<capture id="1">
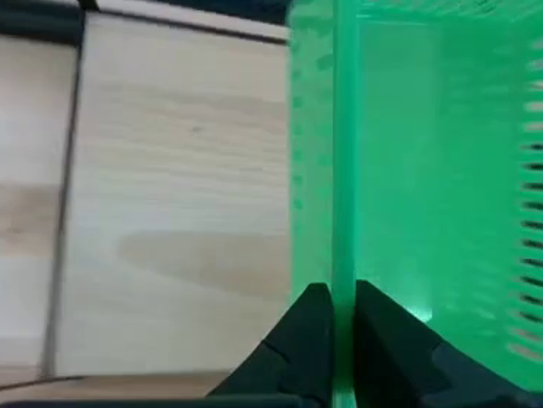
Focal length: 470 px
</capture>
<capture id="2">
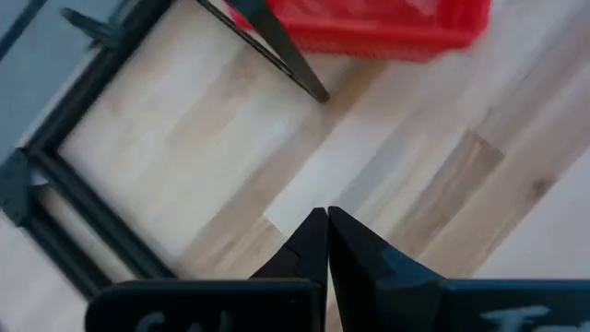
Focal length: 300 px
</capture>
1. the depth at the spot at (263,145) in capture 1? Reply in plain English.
281 millimetres or so.
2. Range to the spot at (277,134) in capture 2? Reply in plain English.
296 millimetres or so.
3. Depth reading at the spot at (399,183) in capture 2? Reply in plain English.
I'd say 274 millimetres.
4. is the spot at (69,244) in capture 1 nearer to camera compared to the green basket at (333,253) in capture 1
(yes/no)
No.
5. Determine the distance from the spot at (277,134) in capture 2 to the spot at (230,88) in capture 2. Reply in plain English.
Best guess: 70 millimetres.
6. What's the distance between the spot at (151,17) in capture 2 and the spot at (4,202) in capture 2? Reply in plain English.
Close to 253 millimetres.
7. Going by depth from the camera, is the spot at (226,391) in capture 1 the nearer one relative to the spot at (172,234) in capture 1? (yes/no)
Yes.
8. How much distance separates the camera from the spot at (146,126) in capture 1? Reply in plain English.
Approximately 264 millimetres.
